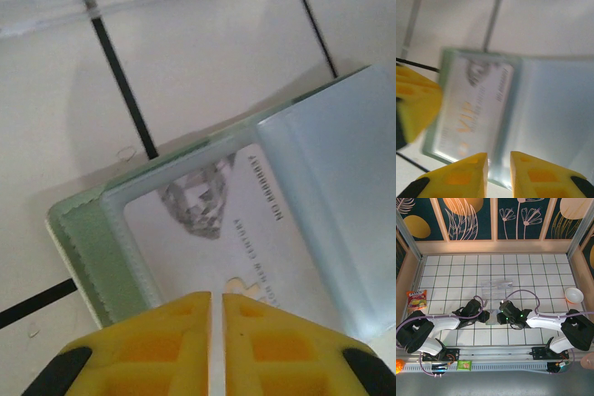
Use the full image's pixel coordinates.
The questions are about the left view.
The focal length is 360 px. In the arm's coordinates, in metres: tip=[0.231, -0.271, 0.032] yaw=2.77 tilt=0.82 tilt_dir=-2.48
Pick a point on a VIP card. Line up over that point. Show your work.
VIP card: at (213, 232)
Where the gripper would land: (178, 300)
Error right in the picture ≈ 0.008 m
Error up in the picture ≈ 0.021 m
Picture right, in the arm's axes = (cos(yaw), sin(yaw)) = (cos(2.77), sin(2.77)) = (-0.932, 0.363)
Picture up, in the arm's axes = (-sin(yaw), cos(yaw)) = (-0.363, -0.932)
Move = error right × picture right + error up × picture up = 0.008 × (-0.932, 0.363) + 0.021 × (-0.363, -0.932) = (-0.015, -0.017) m
New position = tip + move = (0.231, -0.271) + (-0.015, -0.017) = (0.216, -0.288) m
Length of the move = √((-0.015)² + (-0.017)²) = 0.023 m
Lined up before the move (within 0.02 m)? 0.023 ≥ 0.02, so no
